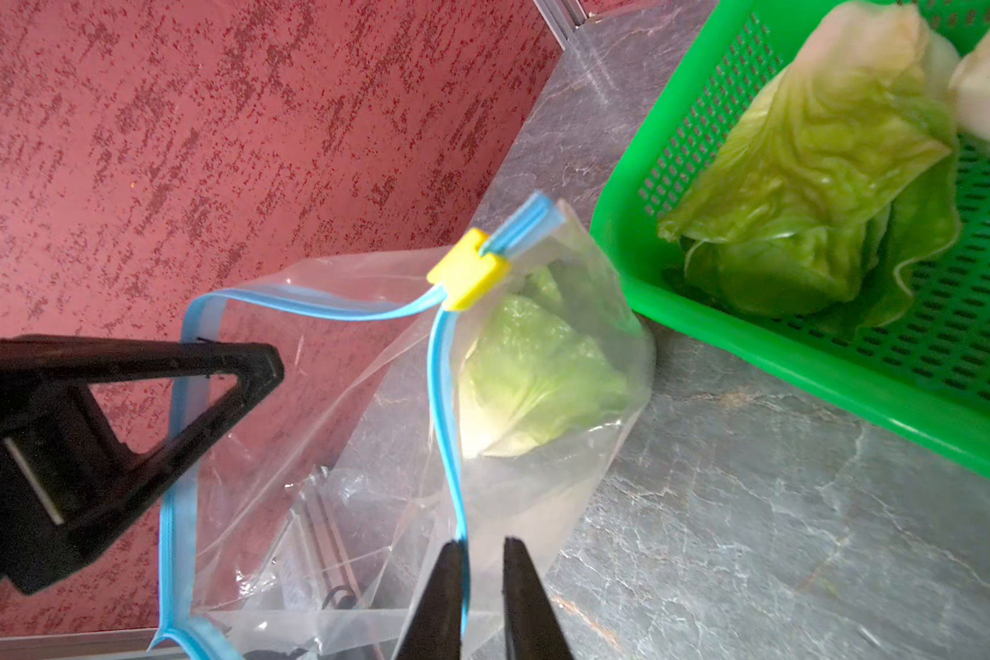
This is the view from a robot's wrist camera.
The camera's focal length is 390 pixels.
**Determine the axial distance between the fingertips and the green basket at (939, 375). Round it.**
Looks like 4 inches.

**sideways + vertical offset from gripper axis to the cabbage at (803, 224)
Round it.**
5 inches to the right and 2 inches up, then it's aligned.

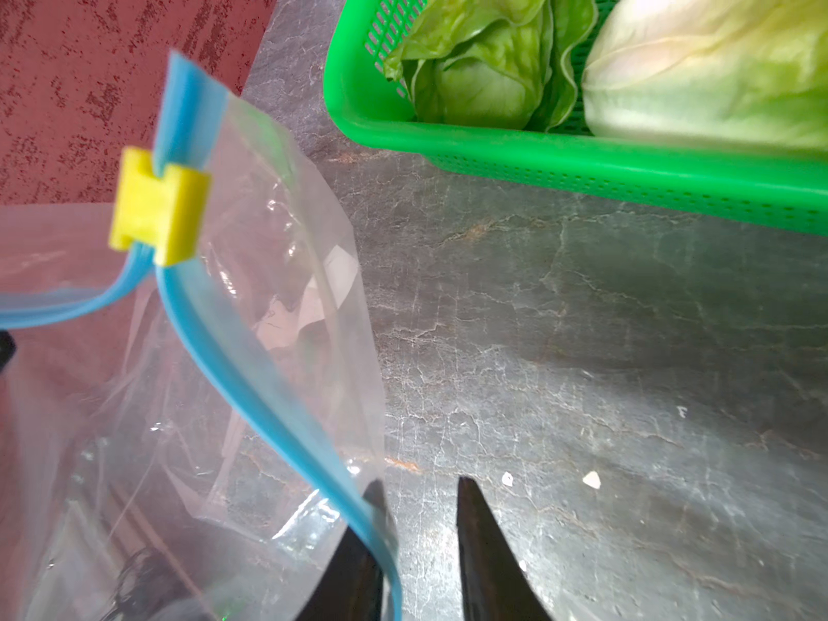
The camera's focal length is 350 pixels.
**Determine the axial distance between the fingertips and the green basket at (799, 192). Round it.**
Looks like 2 inches.

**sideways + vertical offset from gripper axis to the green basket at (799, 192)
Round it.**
5 inches to the right and 3 inches up, then it's aligned.

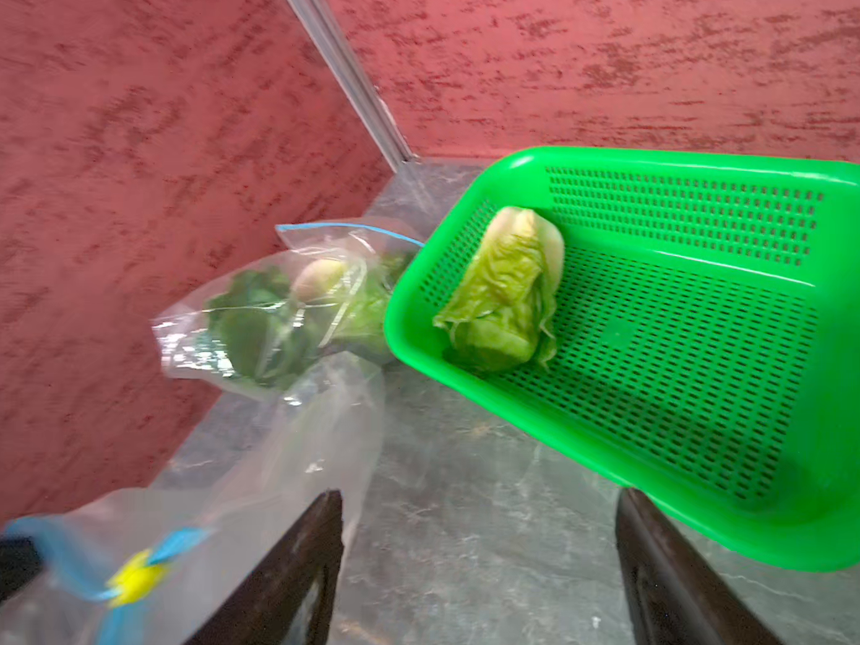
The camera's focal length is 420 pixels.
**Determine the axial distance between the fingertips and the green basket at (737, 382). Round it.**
Looks like 8 inches.

